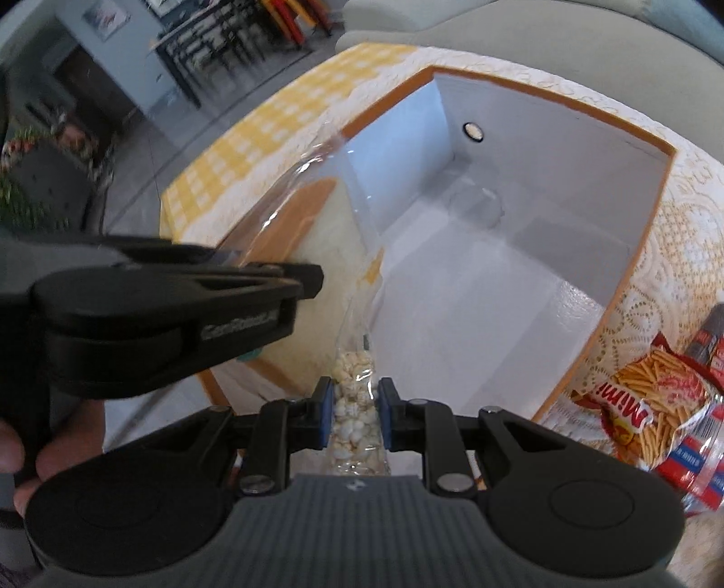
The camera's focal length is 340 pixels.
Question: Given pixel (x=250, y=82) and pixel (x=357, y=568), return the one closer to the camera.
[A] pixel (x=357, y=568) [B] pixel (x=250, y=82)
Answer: [A]

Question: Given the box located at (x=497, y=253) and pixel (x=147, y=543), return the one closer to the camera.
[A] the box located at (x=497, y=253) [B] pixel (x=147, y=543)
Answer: [B]

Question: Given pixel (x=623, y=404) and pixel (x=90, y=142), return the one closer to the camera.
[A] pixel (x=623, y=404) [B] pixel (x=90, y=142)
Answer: [A]

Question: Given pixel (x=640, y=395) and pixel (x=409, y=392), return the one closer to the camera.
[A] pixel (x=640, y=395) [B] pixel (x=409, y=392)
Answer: [A]

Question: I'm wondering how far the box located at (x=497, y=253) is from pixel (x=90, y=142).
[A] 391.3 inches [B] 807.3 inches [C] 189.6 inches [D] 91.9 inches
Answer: [C]

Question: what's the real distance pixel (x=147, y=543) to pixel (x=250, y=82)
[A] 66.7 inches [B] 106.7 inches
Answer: [B]

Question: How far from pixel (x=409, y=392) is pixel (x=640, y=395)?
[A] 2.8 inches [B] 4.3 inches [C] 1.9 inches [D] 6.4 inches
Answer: [D]

